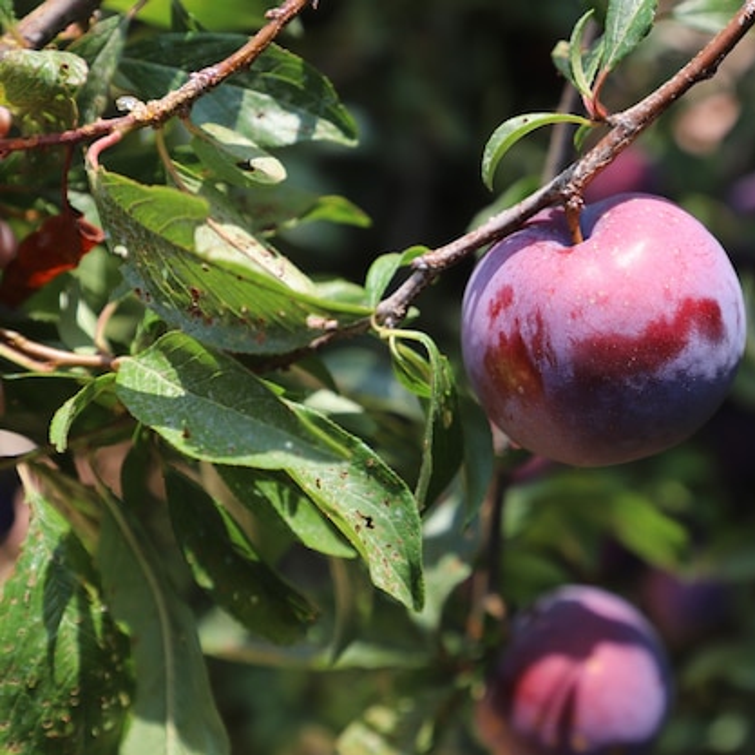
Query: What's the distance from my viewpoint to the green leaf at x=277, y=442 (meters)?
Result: 0.345 meters
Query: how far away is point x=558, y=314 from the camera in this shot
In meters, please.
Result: 0.354 meters
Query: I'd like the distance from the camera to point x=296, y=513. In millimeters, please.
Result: 370 millimeters
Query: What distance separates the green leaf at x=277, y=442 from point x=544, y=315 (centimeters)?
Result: 5.7 centimeters
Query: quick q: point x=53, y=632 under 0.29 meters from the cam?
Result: no
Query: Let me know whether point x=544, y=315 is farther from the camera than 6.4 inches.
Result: yes
